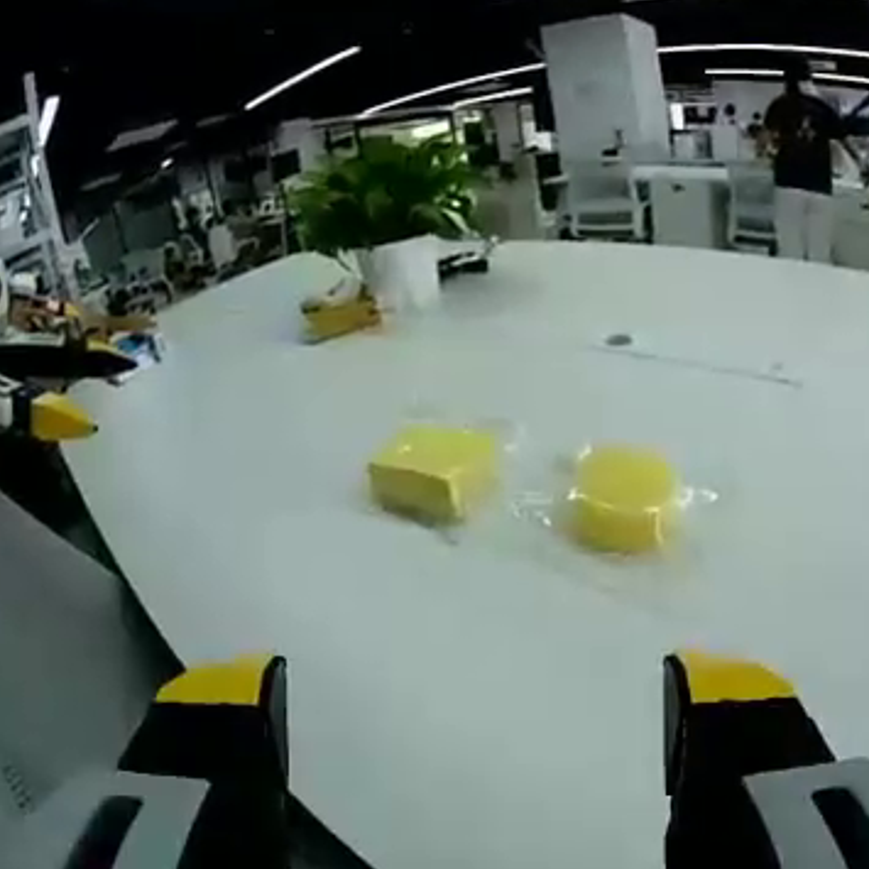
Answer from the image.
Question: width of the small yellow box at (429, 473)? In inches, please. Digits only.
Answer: 4.1

